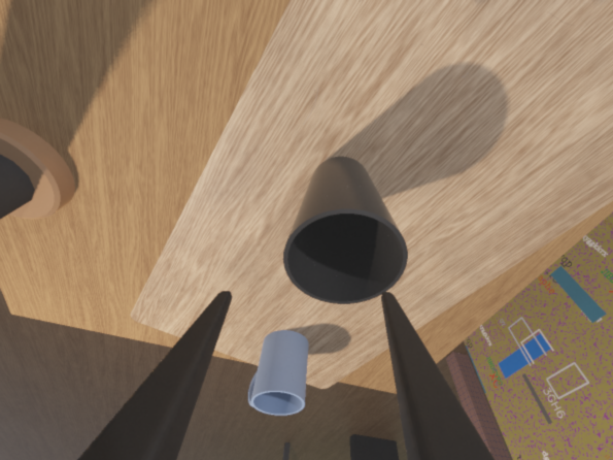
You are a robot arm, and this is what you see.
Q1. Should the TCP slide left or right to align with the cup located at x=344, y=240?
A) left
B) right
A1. B) right

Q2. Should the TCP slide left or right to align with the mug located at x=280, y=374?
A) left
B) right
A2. A) left

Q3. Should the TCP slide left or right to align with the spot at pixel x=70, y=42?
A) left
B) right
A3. A) left

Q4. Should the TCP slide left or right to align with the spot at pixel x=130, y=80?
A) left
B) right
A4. A) left

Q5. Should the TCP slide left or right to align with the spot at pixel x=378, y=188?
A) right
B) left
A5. A) right

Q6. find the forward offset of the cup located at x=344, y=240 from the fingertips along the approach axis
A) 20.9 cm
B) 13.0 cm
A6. B) 13.0 cm

